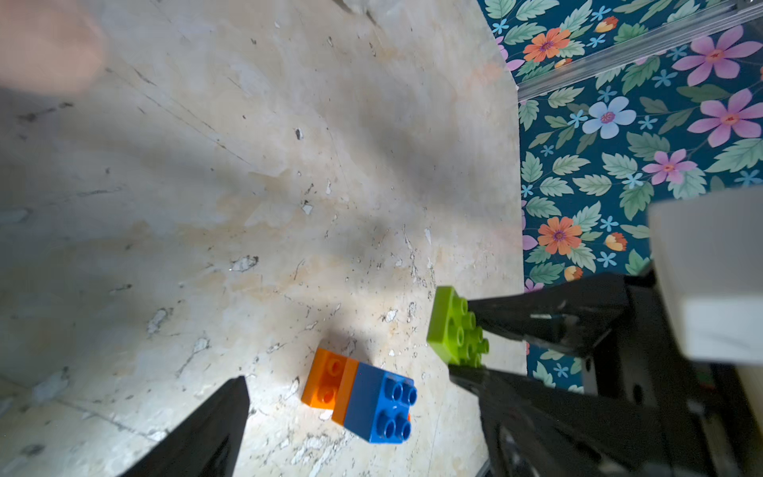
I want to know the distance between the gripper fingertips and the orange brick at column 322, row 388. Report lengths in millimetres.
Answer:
84
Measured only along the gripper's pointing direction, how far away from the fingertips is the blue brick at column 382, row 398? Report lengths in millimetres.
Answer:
26
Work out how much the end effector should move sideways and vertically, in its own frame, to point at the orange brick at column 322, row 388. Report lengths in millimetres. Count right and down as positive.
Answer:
(-29, 64)
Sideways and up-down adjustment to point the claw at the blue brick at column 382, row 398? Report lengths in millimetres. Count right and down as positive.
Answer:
(8, 43)
